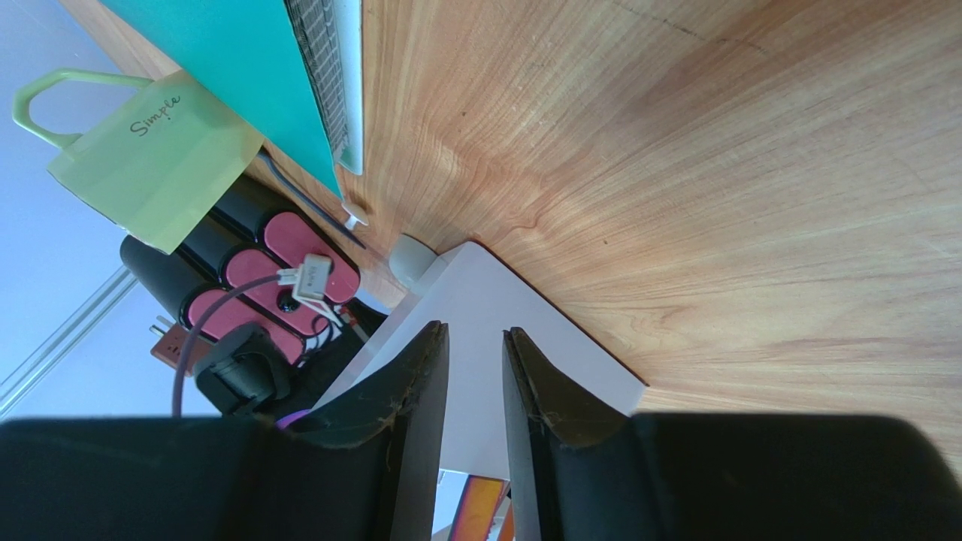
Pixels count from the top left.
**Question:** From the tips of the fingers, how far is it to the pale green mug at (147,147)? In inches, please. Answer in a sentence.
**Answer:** The distance separating the pale green mug at (147,147) from the fingertips is 10.2in.

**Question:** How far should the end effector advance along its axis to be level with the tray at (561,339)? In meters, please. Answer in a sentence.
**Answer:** Ignoring sideways offset, the tray at (561,339) is ahead of the fingertips along the gripper's axis by 0.063m.

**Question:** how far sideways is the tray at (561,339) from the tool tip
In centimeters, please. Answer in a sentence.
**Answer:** Laterally, the tray at (561,339) lies away from the gripper tips by 5.0cm to the right.

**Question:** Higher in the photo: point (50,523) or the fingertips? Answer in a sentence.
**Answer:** In the photo, the fingertips appear higher than point (50,523).

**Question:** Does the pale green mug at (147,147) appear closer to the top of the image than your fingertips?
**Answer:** Yes.

